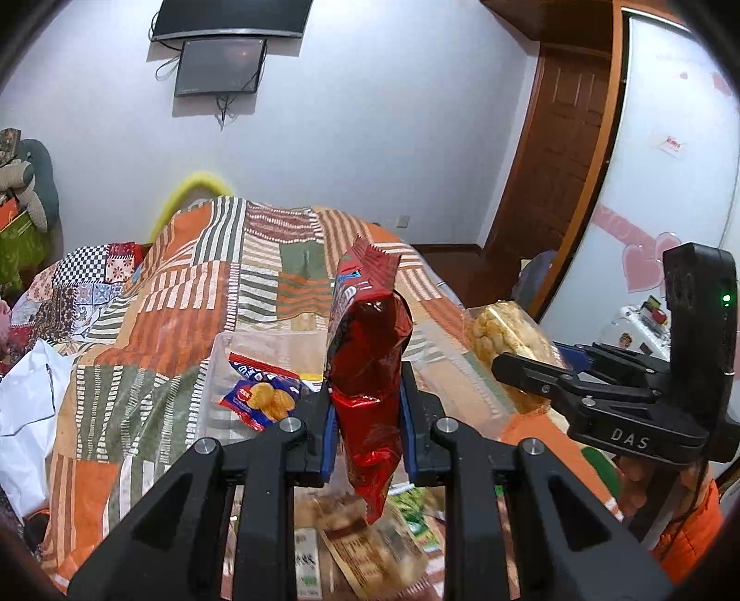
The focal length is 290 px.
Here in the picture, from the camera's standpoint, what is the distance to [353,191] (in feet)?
5.213

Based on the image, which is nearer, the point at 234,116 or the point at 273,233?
the point at 273,233

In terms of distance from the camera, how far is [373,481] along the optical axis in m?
0.104

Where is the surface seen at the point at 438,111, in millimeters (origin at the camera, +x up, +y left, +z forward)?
(1165, -419, 1459)

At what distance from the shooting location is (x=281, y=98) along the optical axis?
42.42 inches

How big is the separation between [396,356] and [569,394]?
0.094 meters

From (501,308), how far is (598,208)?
1.251 meters

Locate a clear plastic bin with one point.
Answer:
(218, 369)

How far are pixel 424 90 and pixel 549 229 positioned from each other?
1.241m

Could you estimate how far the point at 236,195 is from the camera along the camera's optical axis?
128.3 centimetres

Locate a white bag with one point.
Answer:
(27, 415)

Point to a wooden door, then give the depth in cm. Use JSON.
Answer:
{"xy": [556, 185], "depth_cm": 154.7}

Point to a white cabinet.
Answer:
[671, 185]

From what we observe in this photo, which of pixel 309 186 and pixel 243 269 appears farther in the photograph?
pixel 309 186

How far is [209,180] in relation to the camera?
115.6cm

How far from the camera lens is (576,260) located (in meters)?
1.058

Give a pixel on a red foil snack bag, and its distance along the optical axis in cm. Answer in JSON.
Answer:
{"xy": [370, 369], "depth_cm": 8.9}

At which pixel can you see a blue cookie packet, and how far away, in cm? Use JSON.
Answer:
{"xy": [258, 399], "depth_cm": 22.2}

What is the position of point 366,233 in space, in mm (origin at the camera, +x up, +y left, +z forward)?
(167, 11, 712)

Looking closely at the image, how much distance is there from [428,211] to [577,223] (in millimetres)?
1115

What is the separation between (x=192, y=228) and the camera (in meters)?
0.563

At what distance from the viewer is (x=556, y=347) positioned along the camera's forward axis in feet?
0.540

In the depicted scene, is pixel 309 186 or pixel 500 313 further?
pixel 309 186
